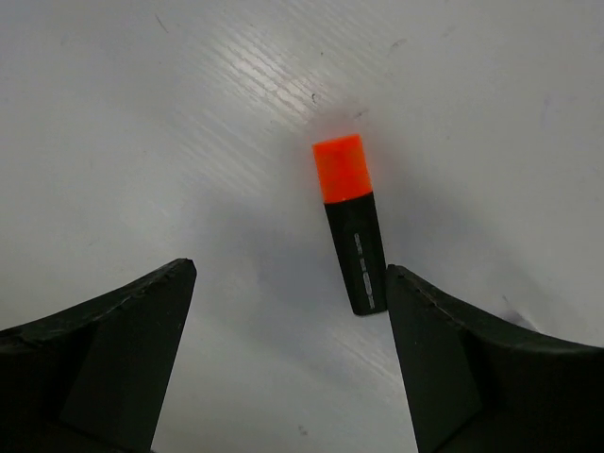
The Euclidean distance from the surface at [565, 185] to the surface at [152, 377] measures 22.7 centimeters.
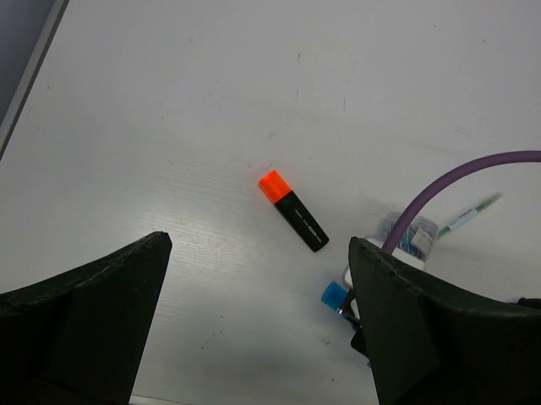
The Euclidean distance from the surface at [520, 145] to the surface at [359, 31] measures 27.7 centimeters.
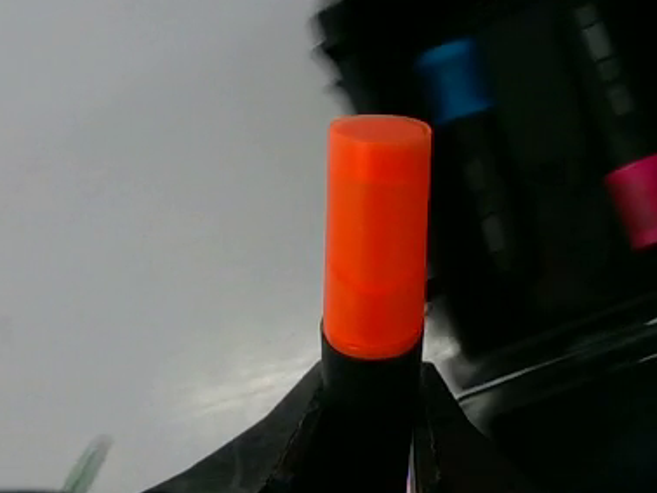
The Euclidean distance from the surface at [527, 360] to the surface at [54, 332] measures 26.7 centimeters.
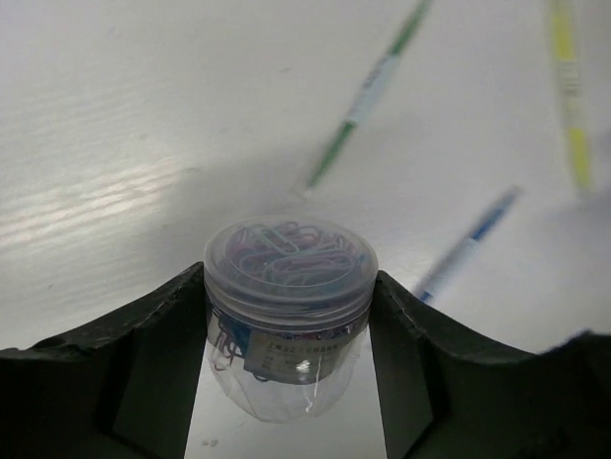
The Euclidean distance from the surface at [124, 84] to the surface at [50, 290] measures 11.2 centimeters.
